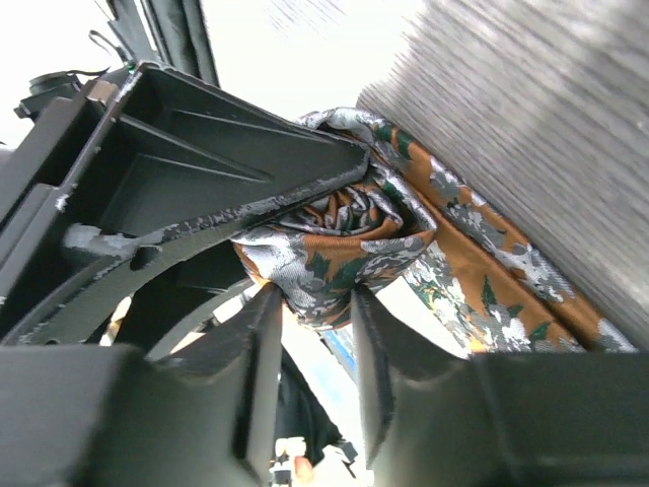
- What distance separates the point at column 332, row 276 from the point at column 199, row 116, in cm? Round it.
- Roughly 7 centimeters in a straight line.
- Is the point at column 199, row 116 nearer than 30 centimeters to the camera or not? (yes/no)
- Yes
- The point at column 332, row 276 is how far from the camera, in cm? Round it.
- I'd estimate 13 centimeters.
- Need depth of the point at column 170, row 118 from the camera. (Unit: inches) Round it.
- Around 5 inches.
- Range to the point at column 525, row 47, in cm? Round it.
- Somewhere near 8 centimeters.
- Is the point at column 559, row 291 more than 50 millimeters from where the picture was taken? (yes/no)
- Yes
